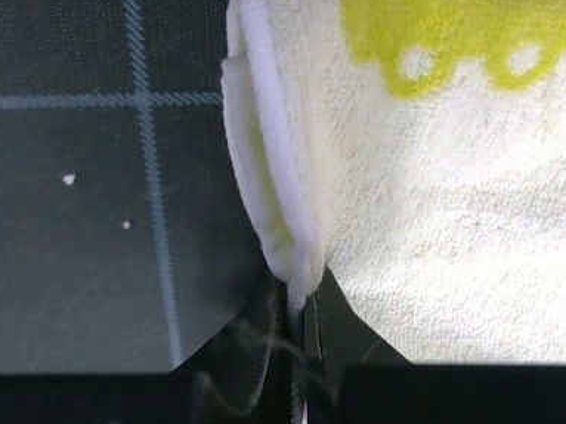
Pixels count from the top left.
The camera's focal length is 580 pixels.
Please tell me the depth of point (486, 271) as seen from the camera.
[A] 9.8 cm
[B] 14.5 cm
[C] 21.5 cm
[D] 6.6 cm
B
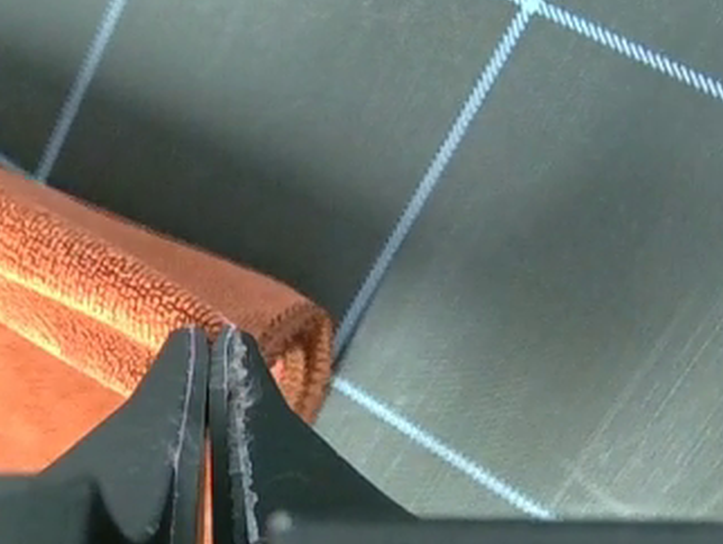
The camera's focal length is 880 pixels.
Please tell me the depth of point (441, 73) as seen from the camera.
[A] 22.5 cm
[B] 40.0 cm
A
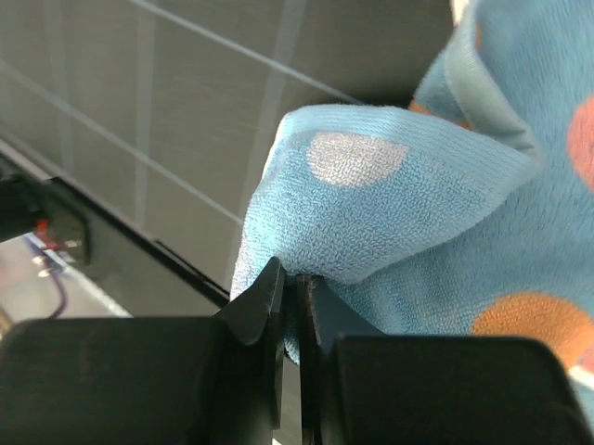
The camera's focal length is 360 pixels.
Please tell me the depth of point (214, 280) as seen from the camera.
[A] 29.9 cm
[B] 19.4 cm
A
